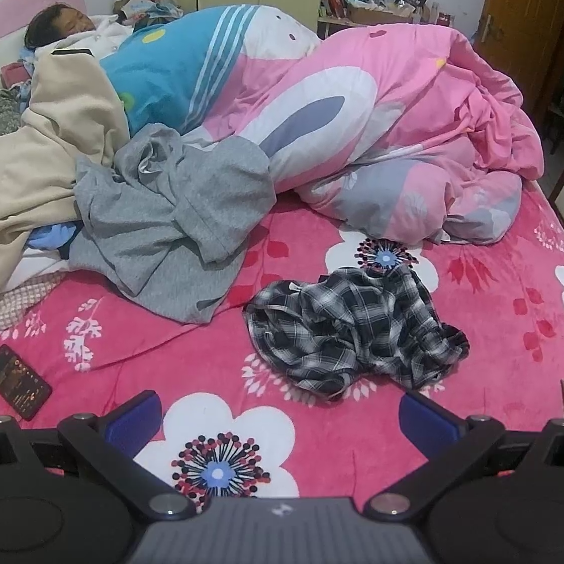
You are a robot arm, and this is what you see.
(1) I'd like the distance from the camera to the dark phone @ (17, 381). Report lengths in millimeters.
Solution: 537 mm
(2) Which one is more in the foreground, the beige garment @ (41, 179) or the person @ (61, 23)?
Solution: the beige garment
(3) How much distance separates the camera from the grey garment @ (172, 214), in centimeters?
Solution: 68.3 cm
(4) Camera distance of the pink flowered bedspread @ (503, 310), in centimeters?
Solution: 72.0 cm
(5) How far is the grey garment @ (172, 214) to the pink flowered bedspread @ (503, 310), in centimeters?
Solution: 71.8 cm
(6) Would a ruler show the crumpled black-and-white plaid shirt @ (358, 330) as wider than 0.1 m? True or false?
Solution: true
